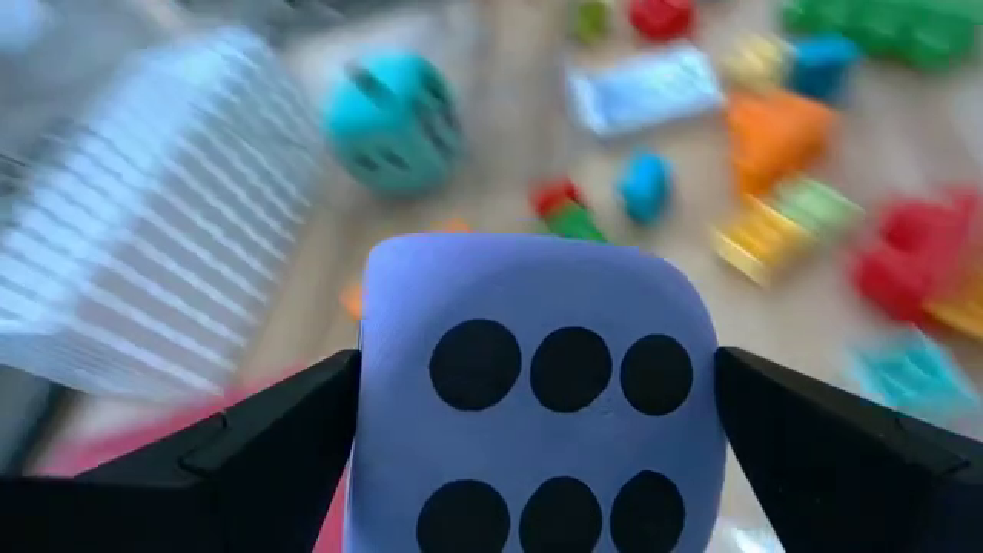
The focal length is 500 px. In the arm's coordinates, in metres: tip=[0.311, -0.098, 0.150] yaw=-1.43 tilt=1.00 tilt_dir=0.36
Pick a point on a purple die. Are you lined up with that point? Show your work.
Purple die: pixel (536, 383)
Where the gripper would land if lowered straight down: (541, 368)
Gap right in the picture ≈ 0.000 m
Gap up in the picture ≈ -0.006 m
Picture right, in the arm's axes = (cos(yaw), sin(yaw)) = (cos(-1.43), sin(-1.43)) = (0.140, -0.990)
Picture up, in the arm's axes = (-sin(yaw), cos(yaw)) = (0.990, 0.140)
Move = gap right × picture right + gap up × picture up = 0.000 × (0.140, -0.990) + (-0.006) × (0.990, 0.140) = (-0.006, -0.001) m
Target = tip + move = (0.311, -0.098) + (-0.006, -0.001) = (0.305, -0.099) m
Distance to move = √((-0.006)² + (-0.001)²) = 0.006 m
Lined up (within 0.02 m)? 0.006 < 0.02, so yes
